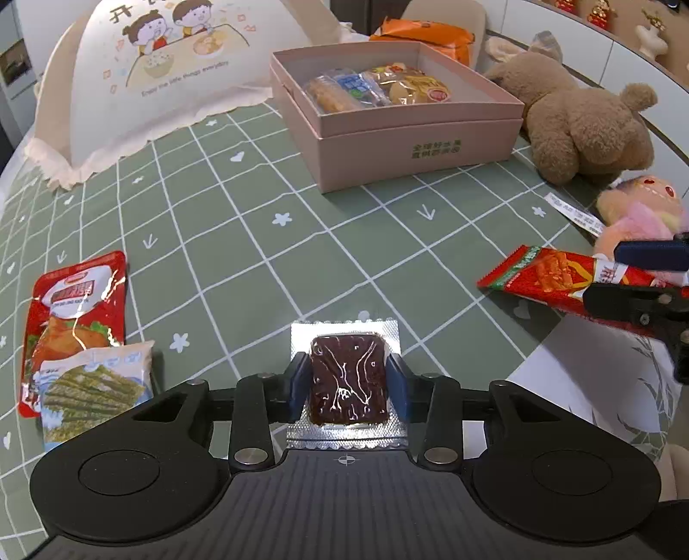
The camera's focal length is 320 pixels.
Q: Which of these two is further from the camera: the foil-edged brown snack at 346,379, the spot at pixel 246,128? Use a full sentence. (Use "unknown" if it's out of view.)
A: Comparing how far the foil-edged brown snack at 346,379 and the spot at pixel 246,128 are from the camera, the farther is the spot at pixel 246,128.
